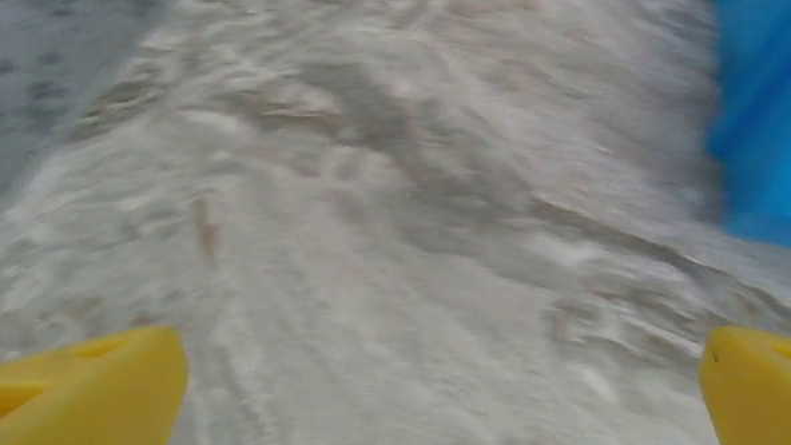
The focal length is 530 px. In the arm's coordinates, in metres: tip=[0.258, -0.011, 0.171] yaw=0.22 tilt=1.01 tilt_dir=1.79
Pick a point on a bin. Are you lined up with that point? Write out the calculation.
Bin: at (787, 38)
Where the gripper would land if lowered straight down: (441, 435)
Error right in the image ≈ 0.151 m
Error up in the image ≈ 0.144 m
Image right, in the arm's axes = (cos(yaw), sin(yaw)) = (cos(0.22), sin(0.22)) = (0.976, 0.218)
Image up, in the arm's axes = (-sin(yaw), cos(yaw)) = (-0.218, 0.976)
Move = error right * image right + error up * image up = 0.151 * (0.976, 0.218) + 0.144 * (-0.218, 0.976) = (0.116, 0.173) m
New position = tip + move = (0.258, -0.011) + (0.116, 0.173) = (0.374, 0.162) m
Distance to move = sqrt(0.116^2 + 0.173^2) = 0.208 m
Lined up (within 0.02 m)? 0.208 >= 0.02, so no
